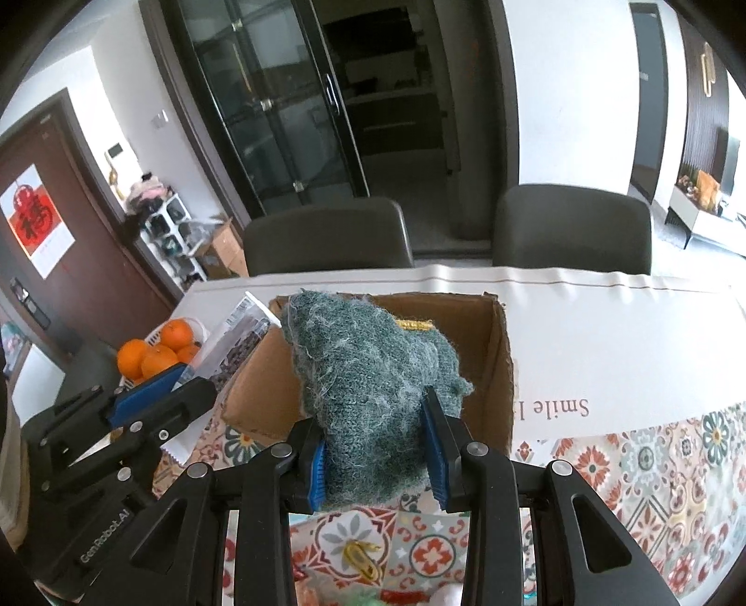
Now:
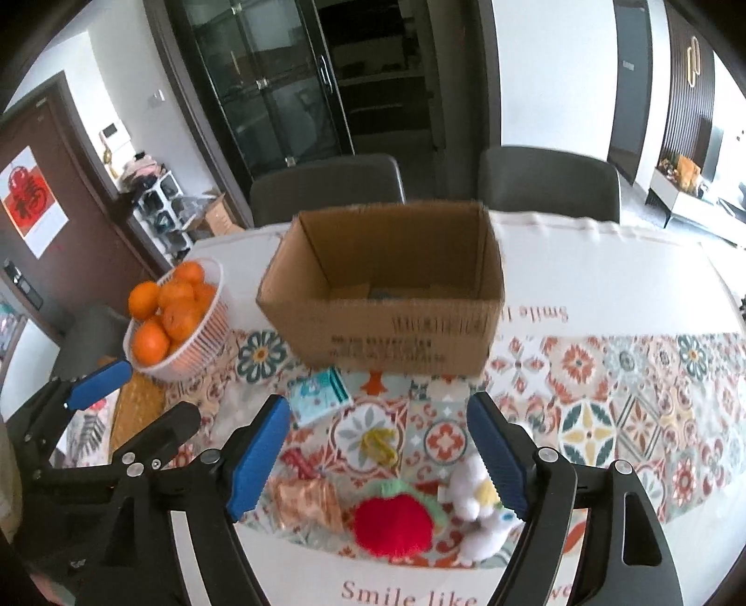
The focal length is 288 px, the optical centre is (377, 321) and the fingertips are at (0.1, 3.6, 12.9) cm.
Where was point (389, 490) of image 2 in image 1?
[369, 597]
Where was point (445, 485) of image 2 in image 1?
[425, 600]
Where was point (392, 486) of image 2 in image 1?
[373, 594]
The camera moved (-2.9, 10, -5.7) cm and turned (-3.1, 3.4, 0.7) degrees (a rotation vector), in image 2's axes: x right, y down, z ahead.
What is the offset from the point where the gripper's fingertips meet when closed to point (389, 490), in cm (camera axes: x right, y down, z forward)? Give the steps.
Match in image 1: (369, 597)
Lens distortion: too large to triangulate
Depth by eye ≈ 22.6 cm
Right of the camera ≈ 1.0 cm
Down from the camera ≈ 15.2 cm
From the fingertips = (right, down, depth) − fingertips = (1.0, 15.2, 22.6) − (0.1, 3.6, 12.9) = (0.9, 11.6, 9.7) cm
Between the fingers? no
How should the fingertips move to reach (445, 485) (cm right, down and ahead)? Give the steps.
Match in image 1: (425, 600)
Lens distortion: too large to triangulate
Depth by eye ≈ 25.2 cm
Right of the camera ≈ 6.9 cm
Down from the camera ≈ 16.7 cm
From the fingertips = (right, down, depth) − fingertips = (6.9, 16.7, 25.2) − (0.1, 3.6, 12.9) = (6.8, 13.1, 12.3) cm
Between the fingers? no
